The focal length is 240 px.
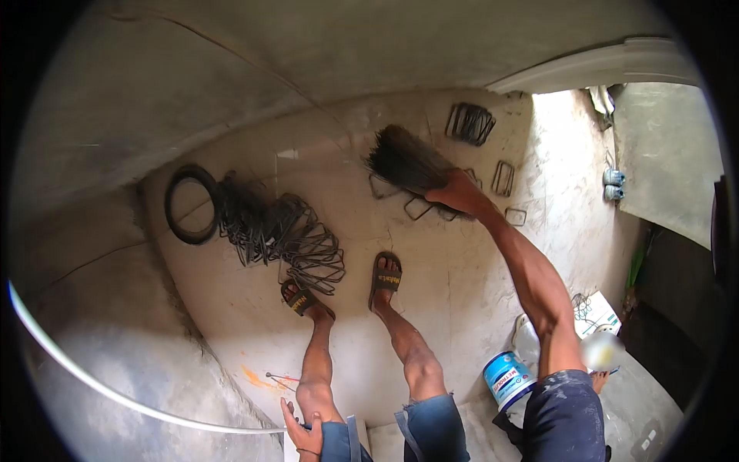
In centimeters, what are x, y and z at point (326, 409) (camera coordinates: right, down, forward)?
(-10.6, 43.3, 46.6)

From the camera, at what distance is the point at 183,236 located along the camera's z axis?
0.776 metres

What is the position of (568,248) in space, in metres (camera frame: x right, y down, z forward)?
(1.214, 0.077, 1.061)

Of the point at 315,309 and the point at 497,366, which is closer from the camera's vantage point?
the point at 315,309

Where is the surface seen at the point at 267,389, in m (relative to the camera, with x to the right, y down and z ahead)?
(-0.634, 0.956, 1.138)

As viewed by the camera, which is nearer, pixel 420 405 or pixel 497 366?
pixel 420 405

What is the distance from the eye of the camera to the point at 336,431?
0.423m

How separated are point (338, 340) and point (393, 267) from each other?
17.90 inches

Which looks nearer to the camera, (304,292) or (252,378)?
(304,292)

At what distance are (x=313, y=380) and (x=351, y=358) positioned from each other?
56.8 centimetres

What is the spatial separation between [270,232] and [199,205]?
1.085 feet

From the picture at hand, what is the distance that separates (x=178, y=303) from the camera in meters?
0.845

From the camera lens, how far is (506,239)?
13.22 inches

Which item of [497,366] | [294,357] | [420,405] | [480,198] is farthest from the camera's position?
[497,366]

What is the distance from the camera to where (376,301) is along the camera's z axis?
87.5 cm

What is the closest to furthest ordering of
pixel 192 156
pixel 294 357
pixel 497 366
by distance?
pixel 192 156 < pixel 294 357 < pixel 497 366

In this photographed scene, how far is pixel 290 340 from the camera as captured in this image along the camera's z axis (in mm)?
1002

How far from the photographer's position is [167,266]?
81.4 cm

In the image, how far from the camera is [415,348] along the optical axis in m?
0.575

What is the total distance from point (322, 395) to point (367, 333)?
51.6cm

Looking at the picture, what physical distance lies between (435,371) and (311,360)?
381mm

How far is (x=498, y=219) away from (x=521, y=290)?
0.124 metres

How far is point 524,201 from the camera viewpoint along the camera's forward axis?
0.937m
